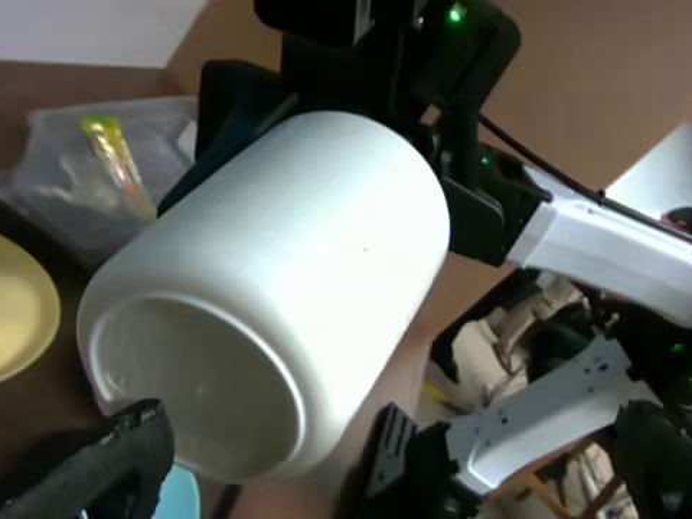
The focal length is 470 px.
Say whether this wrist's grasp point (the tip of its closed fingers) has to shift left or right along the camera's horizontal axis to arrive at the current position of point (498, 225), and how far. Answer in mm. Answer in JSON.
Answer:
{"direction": "right", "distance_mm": 76}

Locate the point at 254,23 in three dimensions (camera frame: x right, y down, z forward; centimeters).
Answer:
(-17.9, -46.7, 94.2)

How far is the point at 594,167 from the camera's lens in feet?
2.799

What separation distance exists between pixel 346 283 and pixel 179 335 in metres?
0.034

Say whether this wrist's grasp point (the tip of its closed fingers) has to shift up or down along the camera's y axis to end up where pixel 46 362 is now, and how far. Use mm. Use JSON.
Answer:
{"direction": "down", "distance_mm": 60}

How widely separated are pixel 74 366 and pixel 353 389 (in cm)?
45.2

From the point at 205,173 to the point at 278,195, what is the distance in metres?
0.050

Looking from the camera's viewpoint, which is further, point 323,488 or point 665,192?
point 665,192

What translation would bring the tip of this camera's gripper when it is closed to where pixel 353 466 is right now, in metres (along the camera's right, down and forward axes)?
(0.003, 0.234, 0.512)

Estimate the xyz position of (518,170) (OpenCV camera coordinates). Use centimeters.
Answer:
(10.6, -5.5, 27.9)

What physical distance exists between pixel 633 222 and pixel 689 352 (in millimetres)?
120

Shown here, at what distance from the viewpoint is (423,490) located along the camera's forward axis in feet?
1.518

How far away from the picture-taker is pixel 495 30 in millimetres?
219

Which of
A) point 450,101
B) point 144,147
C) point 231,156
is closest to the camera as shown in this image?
point 231,156

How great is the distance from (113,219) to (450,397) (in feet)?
7.079

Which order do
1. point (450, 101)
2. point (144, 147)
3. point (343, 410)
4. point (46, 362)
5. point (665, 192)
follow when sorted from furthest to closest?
1. point (665, 192)
2. point (144, 147)
3. point (46, 362)
4. point (450, 101)
5. point (343, 410)

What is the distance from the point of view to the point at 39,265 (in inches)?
19.22

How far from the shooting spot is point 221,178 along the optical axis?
118mm

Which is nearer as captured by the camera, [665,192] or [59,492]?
[59,492]

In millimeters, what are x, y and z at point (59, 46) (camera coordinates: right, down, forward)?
(-443, -332, 767)

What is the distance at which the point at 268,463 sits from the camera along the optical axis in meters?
0.100

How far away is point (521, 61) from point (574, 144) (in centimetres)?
18.5

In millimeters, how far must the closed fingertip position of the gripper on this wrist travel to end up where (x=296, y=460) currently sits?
20

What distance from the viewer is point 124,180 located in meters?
0.595

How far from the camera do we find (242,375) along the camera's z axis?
0.090 m

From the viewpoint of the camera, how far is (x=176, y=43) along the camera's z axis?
989 mm

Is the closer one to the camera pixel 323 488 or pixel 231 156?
pixel 231 156
